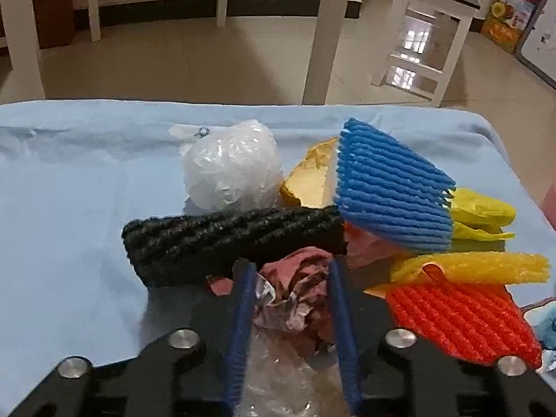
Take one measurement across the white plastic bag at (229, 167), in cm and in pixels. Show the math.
Physical size: about 5.6 cm
Endpoints: (183, 175), (279, 160)
Apparent size = sqrt((279 - 183)^2 + (175 - 160)^2) = 97 px
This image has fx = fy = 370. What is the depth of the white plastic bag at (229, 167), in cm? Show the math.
Depth = focal length * physical size / apparent size = 370 * 5.6 / 97 = 21.4 cm
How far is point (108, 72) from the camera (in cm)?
126.3
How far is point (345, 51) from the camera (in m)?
1.65
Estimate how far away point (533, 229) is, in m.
0.25
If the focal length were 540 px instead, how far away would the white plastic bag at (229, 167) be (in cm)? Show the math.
Depth = focal length * physical size / apparent size = 540 * 5.6 / 97 = 31.2 cm
